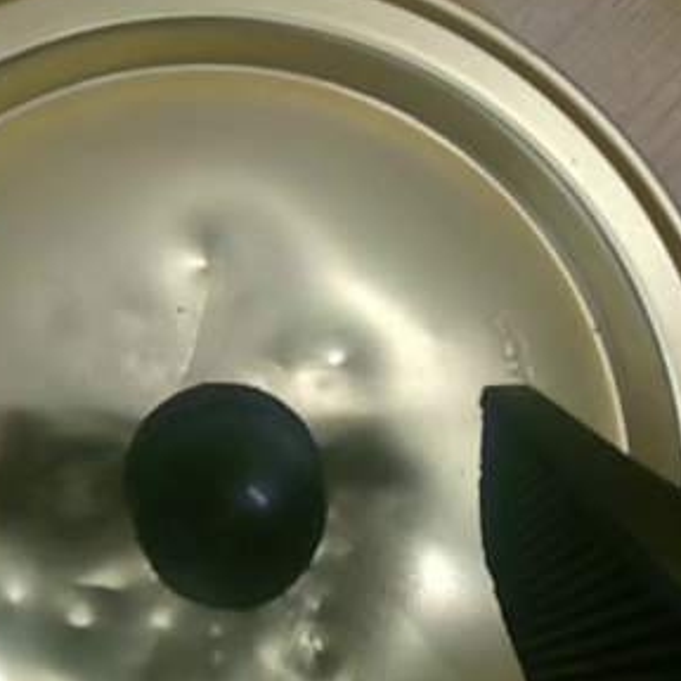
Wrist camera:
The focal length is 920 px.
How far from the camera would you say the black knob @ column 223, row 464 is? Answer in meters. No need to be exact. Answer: From where the picture was taken, the black knob @ column 223, row 464 is about 0.11 m away.
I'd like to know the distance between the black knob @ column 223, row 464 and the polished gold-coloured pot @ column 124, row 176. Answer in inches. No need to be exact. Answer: The distance of the black knob @ column 223, row 464 from the polished gold-coloured pot @ column 124, row 176 is about 2 in.
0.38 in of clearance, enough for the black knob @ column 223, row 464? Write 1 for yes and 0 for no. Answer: 0
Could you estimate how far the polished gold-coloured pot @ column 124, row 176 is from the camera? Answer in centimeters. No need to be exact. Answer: Along the camera's viewing axis, the polished gold-coloured pot @ column 124, row 176 is 14 cm out.
